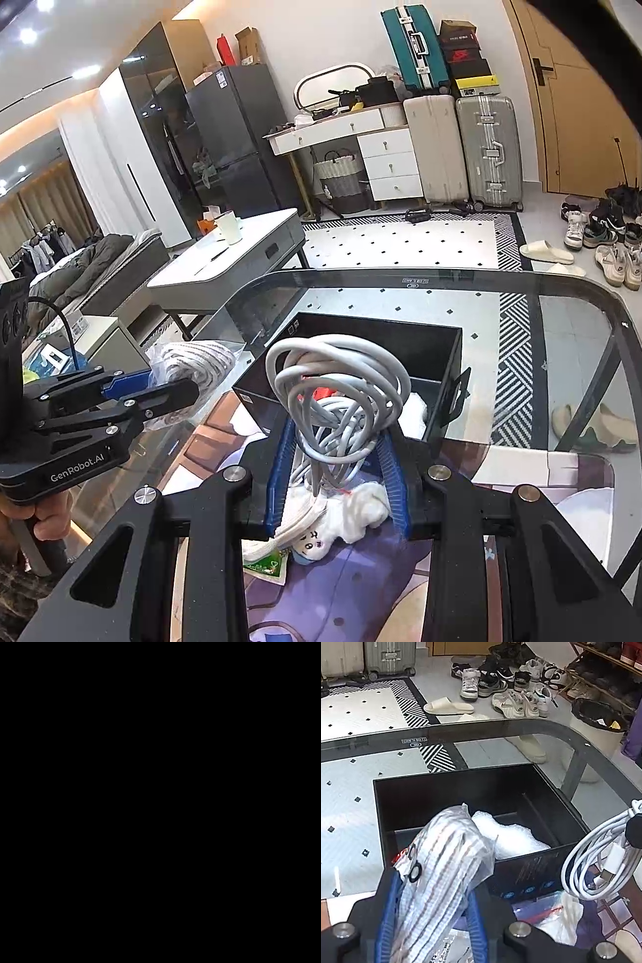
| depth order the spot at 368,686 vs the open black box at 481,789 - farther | the spot at 368,686 |
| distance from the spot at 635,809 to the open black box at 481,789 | 17.9 cm |
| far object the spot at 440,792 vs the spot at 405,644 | the spot at 405,644 |
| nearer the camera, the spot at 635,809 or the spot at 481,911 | the spot at 481,911 |
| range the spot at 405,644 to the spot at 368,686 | 37.2 cm |
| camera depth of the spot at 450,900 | 10.0 cm |
